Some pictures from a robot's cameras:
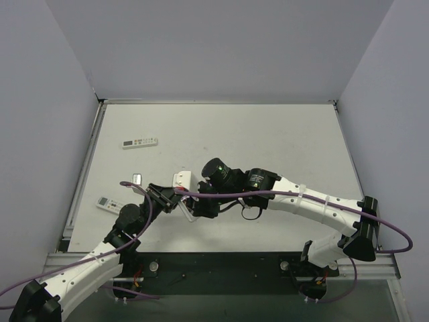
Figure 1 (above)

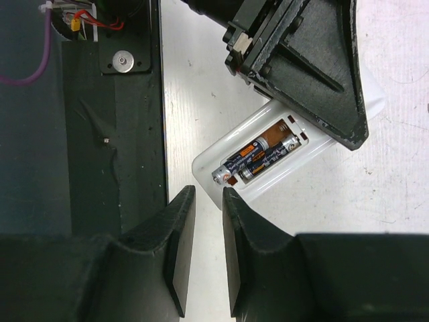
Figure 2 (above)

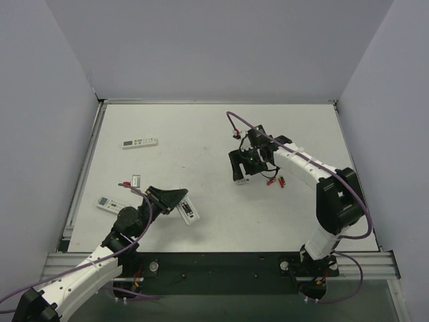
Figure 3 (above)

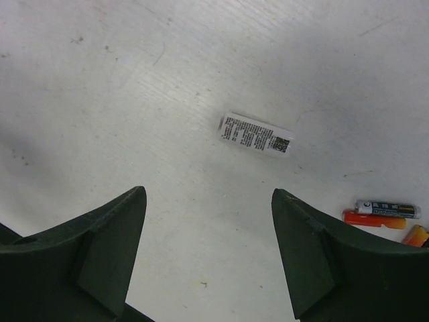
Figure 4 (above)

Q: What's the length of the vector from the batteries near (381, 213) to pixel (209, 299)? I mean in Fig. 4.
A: 19.9 centimeters
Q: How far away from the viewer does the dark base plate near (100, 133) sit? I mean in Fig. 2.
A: 35.4 centimeters
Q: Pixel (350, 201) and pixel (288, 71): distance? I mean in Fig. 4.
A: 11.3 centimeters
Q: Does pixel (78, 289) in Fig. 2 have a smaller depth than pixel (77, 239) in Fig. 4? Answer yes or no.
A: Yes
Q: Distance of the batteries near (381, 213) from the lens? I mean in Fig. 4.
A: 19.8 centimeters
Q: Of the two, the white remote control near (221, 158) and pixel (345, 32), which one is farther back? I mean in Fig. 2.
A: The white remote control near (221, 158)
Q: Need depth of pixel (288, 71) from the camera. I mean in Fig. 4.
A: 18.3 centimeters
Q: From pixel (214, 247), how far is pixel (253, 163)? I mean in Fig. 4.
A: 10.0 centimeters
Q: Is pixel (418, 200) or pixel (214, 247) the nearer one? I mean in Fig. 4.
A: Pixel (418, 200)
